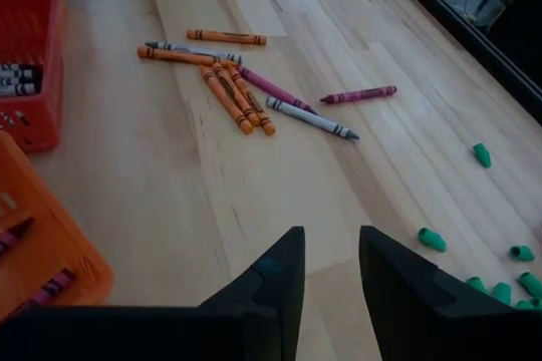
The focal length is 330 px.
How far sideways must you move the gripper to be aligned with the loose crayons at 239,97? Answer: Left: 65mm.
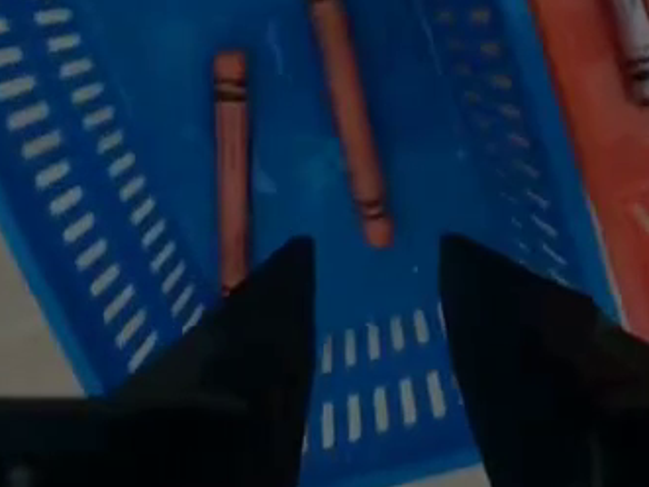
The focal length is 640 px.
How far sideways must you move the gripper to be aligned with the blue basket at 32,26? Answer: Left: 84mm.
